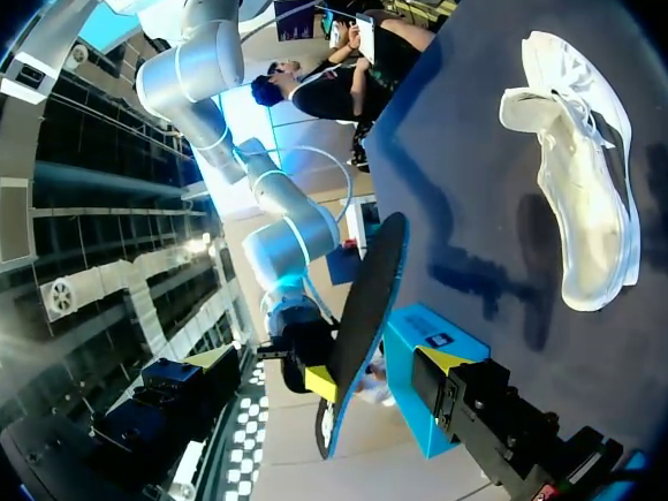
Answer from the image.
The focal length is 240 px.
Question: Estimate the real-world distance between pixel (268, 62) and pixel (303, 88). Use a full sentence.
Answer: The straight-line distance between pixel (268, 62) and pixel (303, 88) is 122.0 centimetres.

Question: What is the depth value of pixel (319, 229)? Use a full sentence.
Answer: Pixel (319, 229) has a depth from the camera of 45.2 centimetres.

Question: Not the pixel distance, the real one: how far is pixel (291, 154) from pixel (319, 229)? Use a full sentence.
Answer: The segment joining pixel (291, 154) and pixel (319, 229) has a length of 175.5 centimetres.

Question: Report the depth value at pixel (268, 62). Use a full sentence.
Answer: In camera coordinates, pixel (268, 62) has a depth of 182.3 centimetres.

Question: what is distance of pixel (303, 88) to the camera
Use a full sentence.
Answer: By my estimate, pixel (303, 88) is 117.6 centimetres from the camera.

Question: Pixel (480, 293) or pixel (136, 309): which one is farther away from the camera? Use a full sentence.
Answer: Of the two, pixel (480, 293) and pixel (136, 309), the farther is pixel (136, 309).

